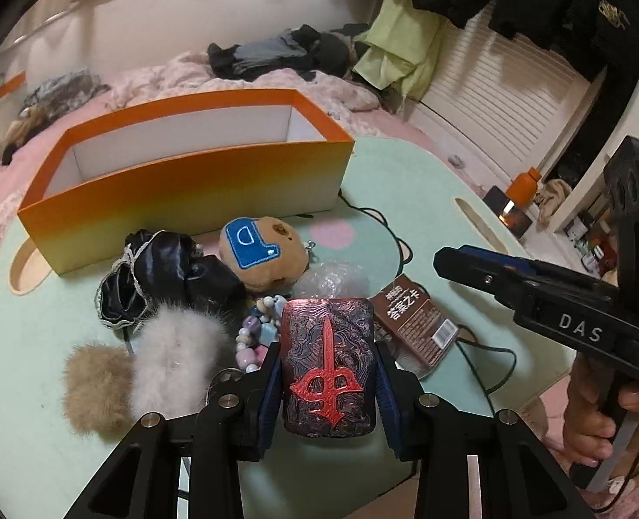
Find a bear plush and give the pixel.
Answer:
(263, 254)

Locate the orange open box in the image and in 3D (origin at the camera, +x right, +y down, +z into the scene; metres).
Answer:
[188, 175], at (-0.074, -0.048, 0.135)

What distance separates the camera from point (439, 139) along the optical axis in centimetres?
89.2

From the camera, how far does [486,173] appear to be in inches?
29.26

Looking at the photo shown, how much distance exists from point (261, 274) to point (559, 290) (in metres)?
0.141

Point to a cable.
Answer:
(490,358)

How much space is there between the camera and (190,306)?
0.107 m

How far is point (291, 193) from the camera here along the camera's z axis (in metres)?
0.187

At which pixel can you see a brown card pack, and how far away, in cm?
(415,324), 14.4 cm

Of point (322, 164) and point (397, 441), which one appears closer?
point (397, 441)

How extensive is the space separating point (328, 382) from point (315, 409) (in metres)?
0.011

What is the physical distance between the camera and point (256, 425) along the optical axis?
6.4cm

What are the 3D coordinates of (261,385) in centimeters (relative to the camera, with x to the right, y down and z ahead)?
(-2.0, 4.1, 8.0)

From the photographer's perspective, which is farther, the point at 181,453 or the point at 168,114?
the point at 168,114

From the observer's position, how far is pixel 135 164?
210mm

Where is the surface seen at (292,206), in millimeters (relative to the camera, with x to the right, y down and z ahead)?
(-20, -40, 199)

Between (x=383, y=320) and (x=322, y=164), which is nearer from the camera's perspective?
(x=383, y=320)

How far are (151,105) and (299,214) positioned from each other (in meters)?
0.176

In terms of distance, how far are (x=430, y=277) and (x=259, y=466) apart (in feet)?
0.579

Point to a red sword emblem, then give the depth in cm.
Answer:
(328, 363), 9.3 cm

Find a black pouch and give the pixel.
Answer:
(162,271)

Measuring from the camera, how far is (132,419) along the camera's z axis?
0.074 m

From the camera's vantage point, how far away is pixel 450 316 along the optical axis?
0.178 meters
